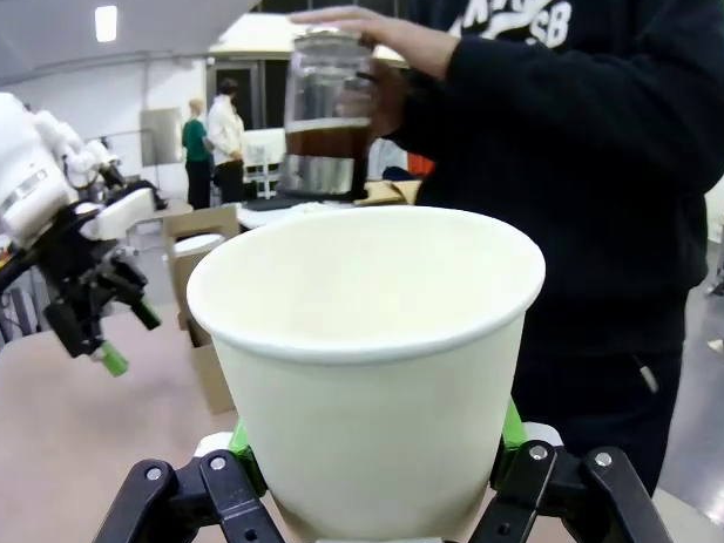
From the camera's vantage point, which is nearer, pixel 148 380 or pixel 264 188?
pixel 148 380

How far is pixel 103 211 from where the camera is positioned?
0.338 meters

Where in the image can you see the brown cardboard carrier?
(212, 374)

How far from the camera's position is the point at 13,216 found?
302 millimetres

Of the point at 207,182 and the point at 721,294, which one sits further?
the point at 207,182

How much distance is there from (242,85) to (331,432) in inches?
257.57

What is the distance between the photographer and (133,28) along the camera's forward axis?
3726mm

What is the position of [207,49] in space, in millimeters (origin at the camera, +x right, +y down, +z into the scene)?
(-2226, -3217, 5334)

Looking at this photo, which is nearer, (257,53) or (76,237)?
(76,237)

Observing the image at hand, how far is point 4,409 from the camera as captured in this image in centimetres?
42.8

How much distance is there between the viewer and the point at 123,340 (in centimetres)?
64.3

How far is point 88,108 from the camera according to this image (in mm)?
4768

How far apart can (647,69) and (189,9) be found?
4.618 metres

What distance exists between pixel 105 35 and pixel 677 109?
517.9cm

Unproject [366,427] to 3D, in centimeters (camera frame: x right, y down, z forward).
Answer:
(0.1, 2.8, 7.3)

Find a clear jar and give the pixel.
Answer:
(325, 123)

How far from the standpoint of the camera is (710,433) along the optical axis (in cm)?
141.2

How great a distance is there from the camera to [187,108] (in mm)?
5557

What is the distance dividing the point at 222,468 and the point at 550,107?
340 millimetres

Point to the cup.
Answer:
(372, 368)
